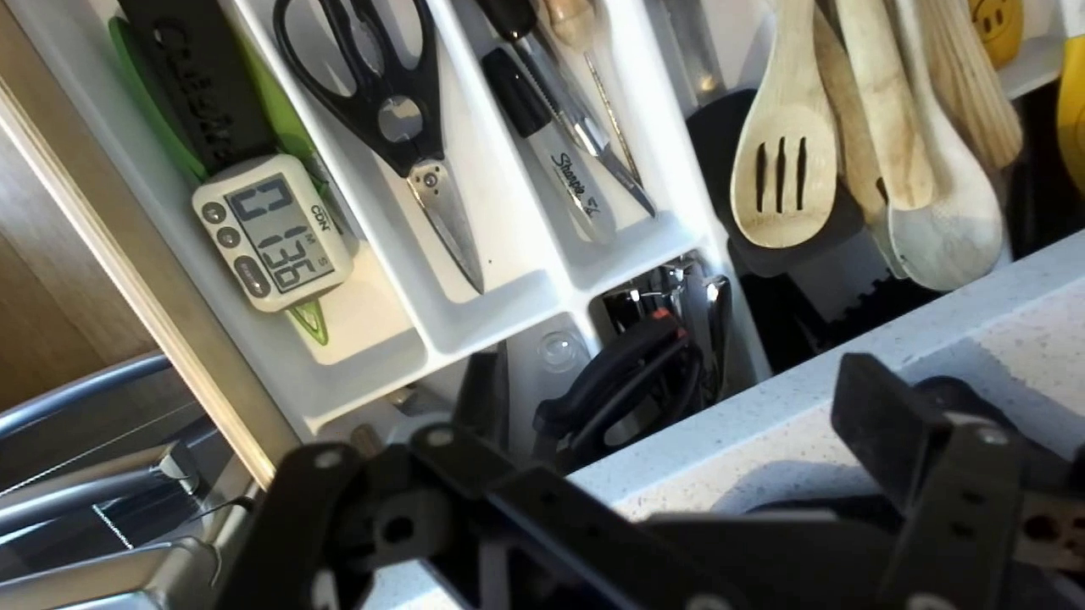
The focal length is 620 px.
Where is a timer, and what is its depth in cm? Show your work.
Location: (274, 232)
Opposite edges: (236, 165), (309, 299)
Size in pixels = sqrt((309 - 236)**2 + (299 - 165)**2) = 153 px
Actual size ~ 8.4 cm
Distance from the camera = focal length * actual size / size in pixels = 620 * 8.4 / 153 = 34.0 cm
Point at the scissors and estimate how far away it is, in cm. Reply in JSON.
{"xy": [399, 119], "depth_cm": 36.1}
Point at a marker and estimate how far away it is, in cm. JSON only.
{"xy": [564, 162], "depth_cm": 38.3}
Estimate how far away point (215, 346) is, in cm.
33.7
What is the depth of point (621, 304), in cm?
41.4
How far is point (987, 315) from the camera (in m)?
0.308
